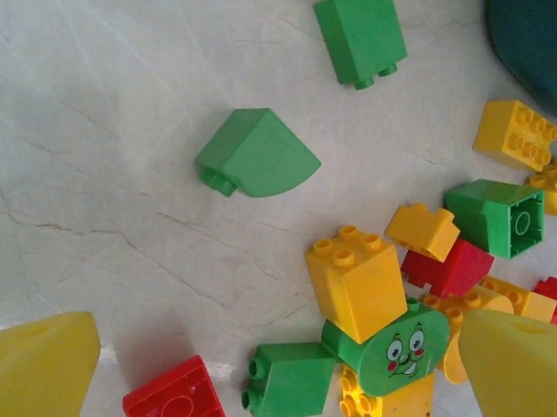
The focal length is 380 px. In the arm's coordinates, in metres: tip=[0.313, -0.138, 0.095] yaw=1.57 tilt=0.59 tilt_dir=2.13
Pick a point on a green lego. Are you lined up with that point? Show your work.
Green lego: at (254, 155)
Spot straight below the gripper: (186, 248)
Gap right in the picture ≈ 0.016 m
Gap up in the picture ≈ 0.041 m
Picture right, in the arm's axes = (cos(yaw), sin(yaw)) = (cos(1.57), sin(1.57)) = (0.001, 1.000)
Picture up, in the arm's axes = (-sin(yaw), cos(yaw)) = (-1.000, 0.001)
Move = gap right × picture right + gap up × picture up = 0.016 × (0.001, 1.000) + 0.041 × (-1.000, 0.001) = (-0.041, 0.016) m
Target = tip + move = (0.313, -0.138) + (-0.041, 0.016) = (0.272, -0.122) m
Length of the move = √((-0.041)² + 0.016²) = 0.044 m
Lined up (within 0.02 m)? 0.044 ≥ 0.02, so no
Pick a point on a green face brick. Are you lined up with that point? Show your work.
Green face brick: at (407, 349)
Spot straight below the gripper: (186, 248)
Gap right in the picture ≈ 0.100 m
Gap up in the picture ≈ -0.061 m
Picture right, in the arm's axes = (cos(yaw), sin(yaw)) = (cos(1.57), sin(1.57)) = (0.001, 1.000)
Picture up, in the arm's axes = (-sin(yaw), cos(yaw)) = (-1.000, 0.001)
Move = gap right × picture right + gap up × picture up = 0.100 × (0.001, 1.000) + (-0.061) × (-1.000, 0.001) = (0.061, 0.100) m
Target = tip + move = (0.313, -0.138) + (0.061, 0.100) = (0.374, -0.038) m
Length of the move = √(0.061² + 0.100²) = 0.117 m
Lined up (within 0.02 m)? 0.117 ≥ 0.02, so no
